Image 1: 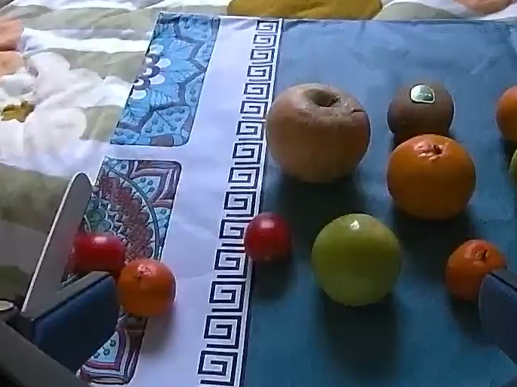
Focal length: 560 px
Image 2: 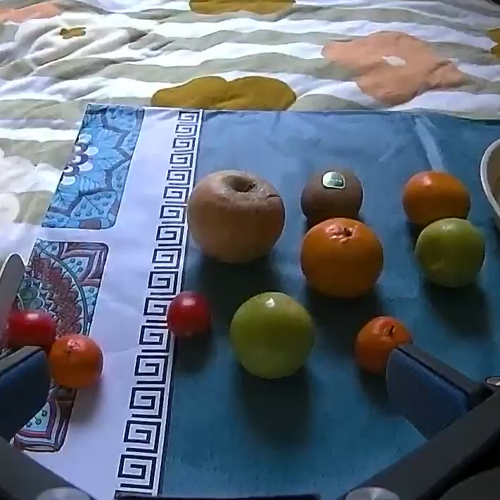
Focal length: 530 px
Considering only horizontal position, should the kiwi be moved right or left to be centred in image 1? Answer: left
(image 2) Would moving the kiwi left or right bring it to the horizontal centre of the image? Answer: left
